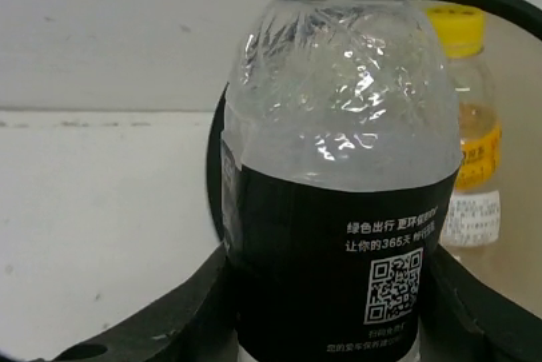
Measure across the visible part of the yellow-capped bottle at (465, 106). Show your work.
True size ≈ 14.0 cm
Endpoints: (460, 6), (475, 262)
Size in the image = √((475 - 460)² + (262 - 6)²) = 256 px
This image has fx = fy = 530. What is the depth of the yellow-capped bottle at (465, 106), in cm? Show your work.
Distance = focal length · true size / size in the image = 530 · 14.0 / 256 = 29.0 cm
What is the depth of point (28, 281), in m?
0.464
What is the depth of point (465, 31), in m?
0.268
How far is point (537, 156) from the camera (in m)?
0.282
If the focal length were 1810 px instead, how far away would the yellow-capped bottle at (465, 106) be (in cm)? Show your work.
Distance = focal length · true size / size in the image = 1810 · 14.0 / 256 = 99.0 cm
